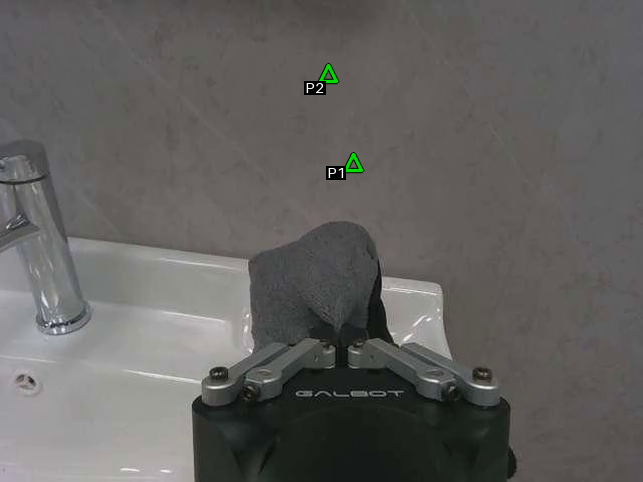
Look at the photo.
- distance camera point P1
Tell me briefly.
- Its depth is about 396 mm.
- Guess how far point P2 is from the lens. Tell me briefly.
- I'd estimate 362 mm.
